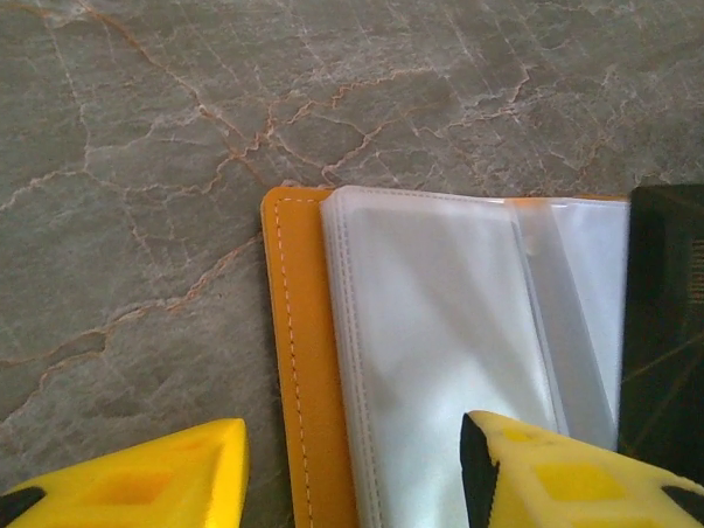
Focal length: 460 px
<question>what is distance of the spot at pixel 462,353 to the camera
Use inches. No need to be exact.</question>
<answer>4 inches</answer>
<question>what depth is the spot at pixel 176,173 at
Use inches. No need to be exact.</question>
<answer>4 inches</answer>
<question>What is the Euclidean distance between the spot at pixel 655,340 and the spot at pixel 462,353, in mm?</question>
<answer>45 millimetres</answer>
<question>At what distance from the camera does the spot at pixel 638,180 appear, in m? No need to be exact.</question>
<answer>0.17 metres</answer>
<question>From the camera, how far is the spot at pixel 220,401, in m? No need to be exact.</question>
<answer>0.10 metres</answer>
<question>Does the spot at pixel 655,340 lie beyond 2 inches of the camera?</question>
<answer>Yep</answer>
